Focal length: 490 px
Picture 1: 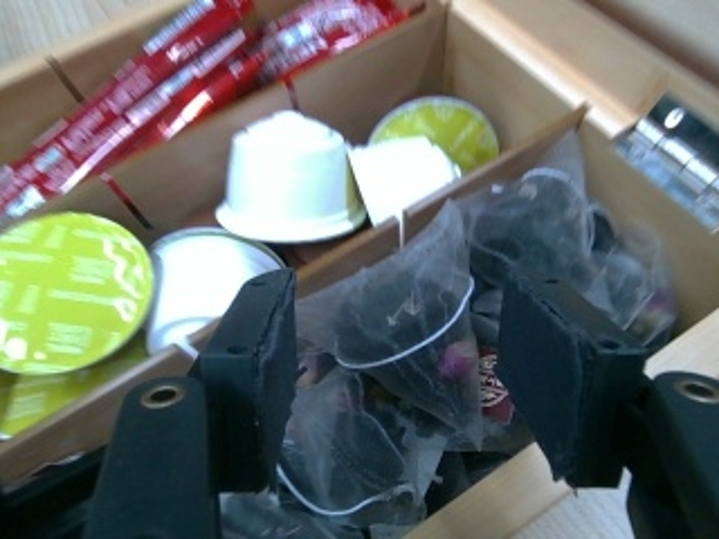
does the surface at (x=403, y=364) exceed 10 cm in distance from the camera yes
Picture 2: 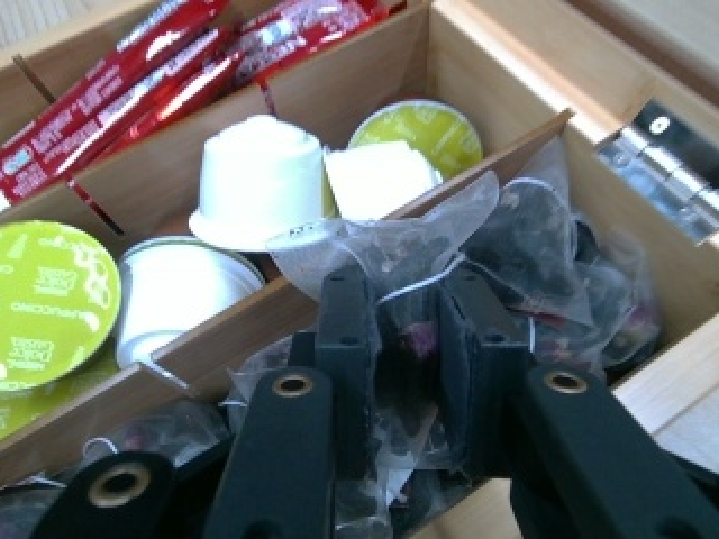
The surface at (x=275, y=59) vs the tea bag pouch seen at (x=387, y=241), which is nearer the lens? tea bag pouch seen at (x=387, y=241)
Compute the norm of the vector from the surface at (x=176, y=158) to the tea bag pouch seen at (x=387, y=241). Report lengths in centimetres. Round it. 9
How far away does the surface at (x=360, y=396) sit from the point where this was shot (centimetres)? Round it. 7
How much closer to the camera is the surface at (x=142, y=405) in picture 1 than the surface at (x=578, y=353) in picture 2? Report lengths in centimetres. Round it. 7
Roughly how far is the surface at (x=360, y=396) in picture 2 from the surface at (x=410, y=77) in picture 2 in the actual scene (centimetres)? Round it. 15
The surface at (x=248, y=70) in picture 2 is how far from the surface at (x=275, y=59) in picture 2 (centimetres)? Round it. 1
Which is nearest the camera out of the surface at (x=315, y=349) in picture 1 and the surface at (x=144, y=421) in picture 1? surface at (x=144, y=421) in picture 1
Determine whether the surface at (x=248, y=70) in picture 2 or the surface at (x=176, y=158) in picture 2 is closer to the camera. surface at (x=176, y=158) in picture 2
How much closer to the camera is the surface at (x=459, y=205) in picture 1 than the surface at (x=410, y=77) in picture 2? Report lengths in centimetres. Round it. 5
